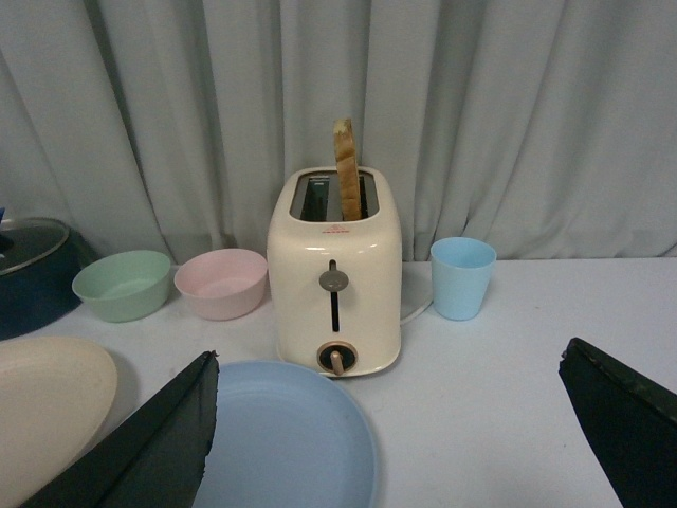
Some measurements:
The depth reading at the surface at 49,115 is 494 mm.
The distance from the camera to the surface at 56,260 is 512 mm.
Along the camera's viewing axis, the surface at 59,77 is 471 mm out.
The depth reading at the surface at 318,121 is 493 mm.
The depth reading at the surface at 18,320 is 496 mm.
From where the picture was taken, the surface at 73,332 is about 518 mm away.
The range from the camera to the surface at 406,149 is 508 mm.
